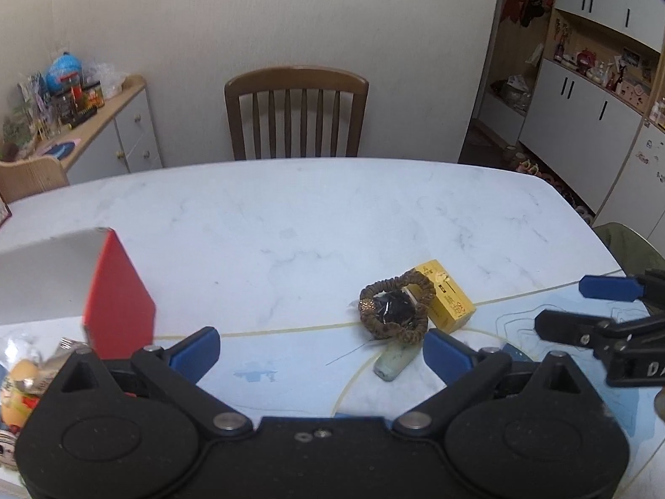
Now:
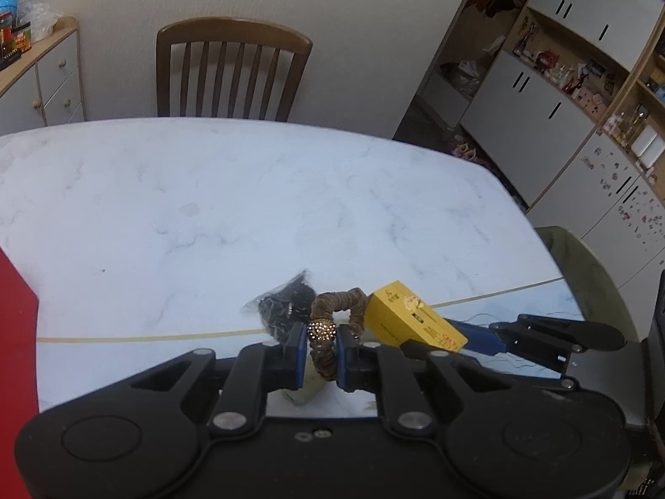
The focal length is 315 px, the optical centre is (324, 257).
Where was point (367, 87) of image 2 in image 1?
[425, 117]
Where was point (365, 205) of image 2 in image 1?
[434, 220]
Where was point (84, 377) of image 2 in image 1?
hidden
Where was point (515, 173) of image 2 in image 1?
[578, 182]
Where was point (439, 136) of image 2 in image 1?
[501, 156]
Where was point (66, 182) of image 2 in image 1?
[172, 215]
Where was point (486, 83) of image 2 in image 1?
[536, 95]
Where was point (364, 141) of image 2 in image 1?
[427, 167]
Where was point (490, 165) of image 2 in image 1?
[553, 178]
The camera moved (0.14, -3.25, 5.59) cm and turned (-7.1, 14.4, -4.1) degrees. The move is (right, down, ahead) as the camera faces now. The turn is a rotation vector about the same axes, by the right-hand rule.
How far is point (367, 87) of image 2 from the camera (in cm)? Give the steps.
In image 1: (425, 117)
Lens distortion: too large to triangulate
Depth ~ 106.8 cm
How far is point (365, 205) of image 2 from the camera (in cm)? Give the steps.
In image 1: (434, 220)
Lens distortion: small
Without the rotation = (434, 220) rotated by (7.1, -14.4, 4.1) degrees = (356, 188)
Parallax in y = 188 - 205 = -17 px
Pixels from centre = 188 - 257 = -69 px
Depth = (focal length * move down - pixels from centre * move ahead) / parallax = (315 * (-3.25) - (-69) * 5.59) / (-17) = (-1023.75 - (-385.71)) / (-17) = -638.04 / (-17) = 37.5 cm
